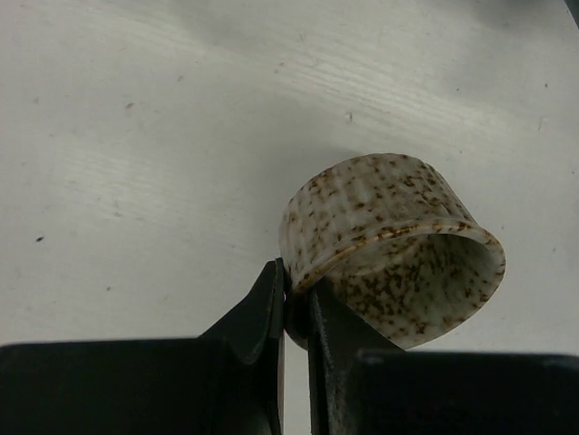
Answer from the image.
more distant: the spot at pixel x=261, y=30 or the spot at pixel x=372, y=394 - The spot at pixel x=261, y=30.
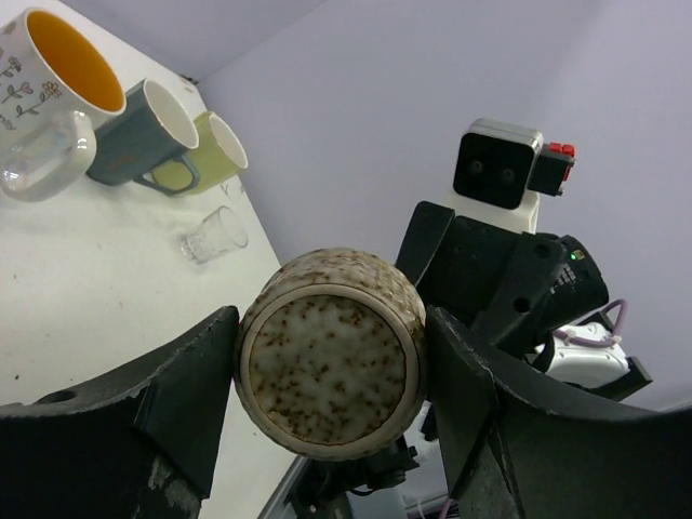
more distant: the spot at pixel x=313, y=263 or the spot at pixel x=675, y=391 - The spot at pixel x=675, y=391.
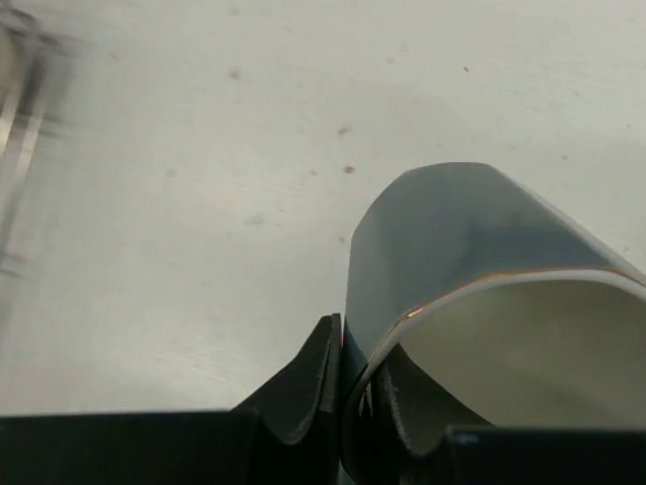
more distant: the spot at pixel x=600, y=323 or the spot at pixel x=58, y=304 - The spot at pixel x=58, y=304.
